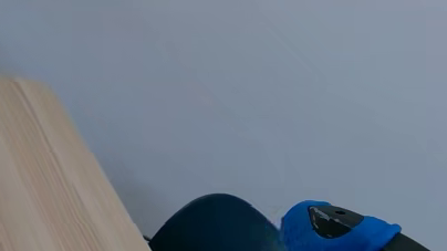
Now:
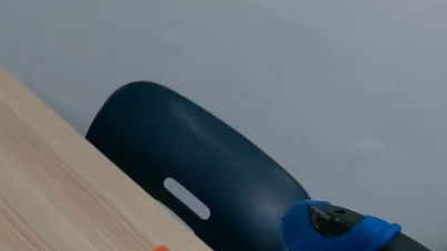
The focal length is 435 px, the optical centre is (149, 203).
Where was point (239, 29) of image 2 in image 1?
[349, 148]
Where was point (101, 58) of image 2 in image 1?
[193, 144]
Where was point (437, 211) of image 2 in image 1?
out of view
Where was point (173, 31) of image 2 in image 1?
[275, 135]
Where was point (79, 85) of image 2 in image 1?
[164, 165]
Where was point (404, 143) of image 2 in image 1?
out of view
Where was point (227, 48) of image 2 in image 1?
[330, 163]
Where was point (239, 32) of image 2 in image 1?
[348, 151]
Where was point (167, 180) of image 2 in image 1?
out of view
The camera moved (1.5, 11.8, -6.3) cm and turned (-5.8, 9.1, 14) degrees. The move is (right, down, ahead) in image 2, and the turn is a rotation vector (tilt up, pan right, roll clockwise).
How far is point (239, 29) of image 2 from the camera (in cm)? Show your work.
Same point in image 1: (349, 148)
Lens distortion: small
With the camera's turn undone = (349, 148) rotated by (5.8, -9.1, -14) degrees = (251, 70)
Disparity in y = 70 - 29 = 41 px
Pixels from centre = 70 - 203 = -133 px
Depth = (focal length * move down - pixels from centre * move ahead) / disparity = (435 * 11.8 - (-133) * (-6.3)) / 41 = (5133 - 837.9) / 41 = 4295.1 / 41 = 104.8 cm
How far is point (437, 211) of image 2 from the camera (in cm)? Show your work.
Same point in image 1: out of view, so can't triangulate
Estimated depth ~ 141.3 cm
